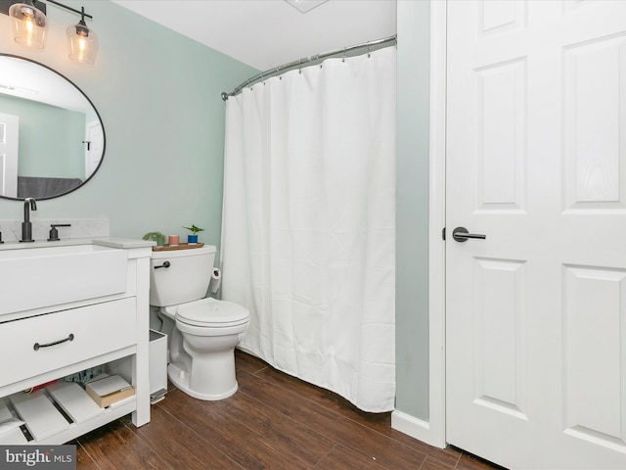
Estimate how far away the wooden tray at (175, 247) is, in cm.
200.8
